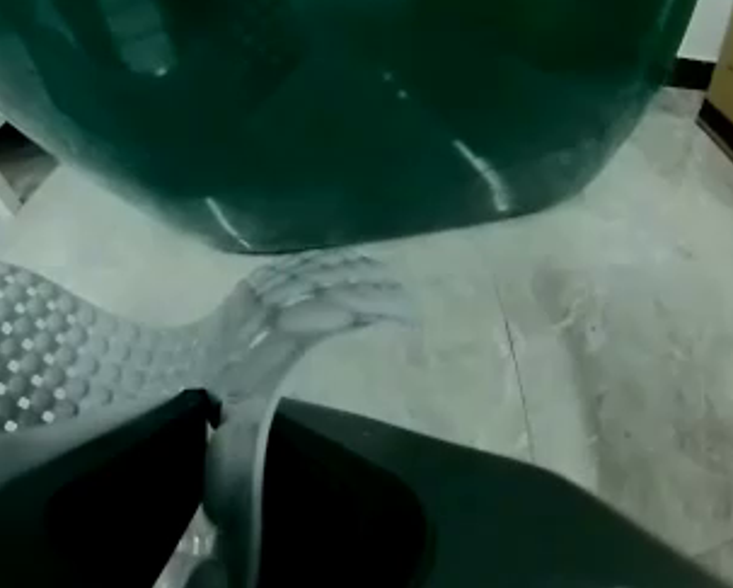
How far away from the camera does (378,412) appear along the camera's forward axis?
415 millimetres

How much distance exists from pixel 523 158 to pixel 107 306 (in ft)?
1.952

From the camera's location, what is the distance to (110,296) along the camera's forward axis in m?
0.467

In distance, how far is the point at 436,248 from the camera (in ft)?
1.798

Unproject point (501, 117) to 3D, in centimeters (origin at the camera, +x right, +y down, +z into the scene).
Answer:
(14.0, -16.1, 34.2)

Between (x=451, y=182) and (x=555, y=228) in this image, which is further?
(x=555, y=228)

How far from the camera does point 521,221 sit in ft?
1.908

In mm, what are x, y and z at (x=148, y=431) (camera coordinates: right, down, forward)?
(-50, 36, 78)

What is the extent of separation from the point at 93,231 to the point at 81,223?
1.78 inches

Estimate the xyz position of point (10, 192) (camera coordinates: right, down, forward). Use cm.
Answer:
(-81.5, -20.9, 56.0)

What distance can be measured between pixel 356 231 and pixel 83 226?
523mm

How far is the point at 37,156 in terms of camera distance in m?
0.697

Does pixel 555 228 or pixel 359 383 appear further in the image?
pixel 555 228

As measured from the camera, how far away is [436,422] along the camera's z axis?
0.414m

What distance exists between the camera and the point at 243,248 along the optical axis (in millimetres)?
494

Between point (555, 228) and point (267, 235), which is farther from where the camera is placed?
point (555, 228)

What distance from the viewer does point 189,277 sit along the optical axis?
1.636 feet

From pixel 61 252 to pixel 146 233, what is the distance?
0.591 ft

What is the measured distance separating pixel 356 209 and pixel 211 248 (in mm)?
242

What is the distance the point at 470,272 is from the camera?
1.728 ft

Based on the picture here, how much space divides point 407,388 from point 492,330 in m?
0.130
